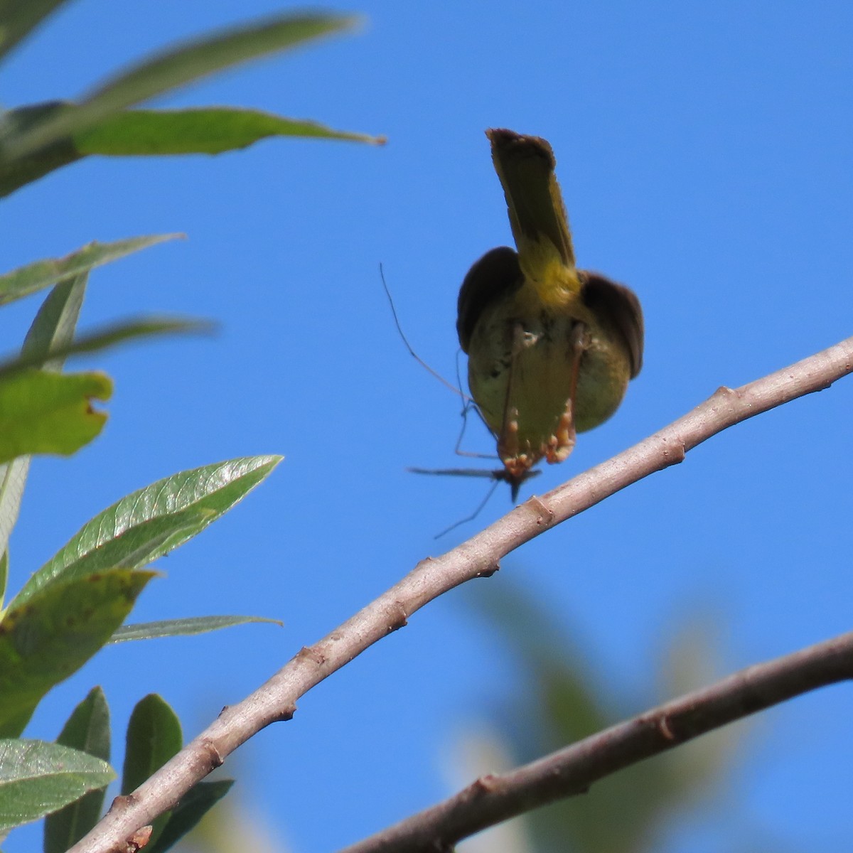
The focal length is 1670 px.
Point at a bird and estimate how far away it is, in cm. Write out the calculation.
Pixel: (541, 323)
Edge pixels: (528, 136), (554, 460)
Apparent span = √((554 - 528)² + (460 - 136)²) = 325 px
Actual span ≈ 9.5 cm
Depth = focal length · actual span / apparent span = 1670 · 9.5 / 325 = 48.8 cm
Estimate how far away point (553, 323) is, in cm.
48.6
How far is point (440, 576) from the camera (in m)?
0.290
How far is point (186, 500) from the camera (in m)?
0.281
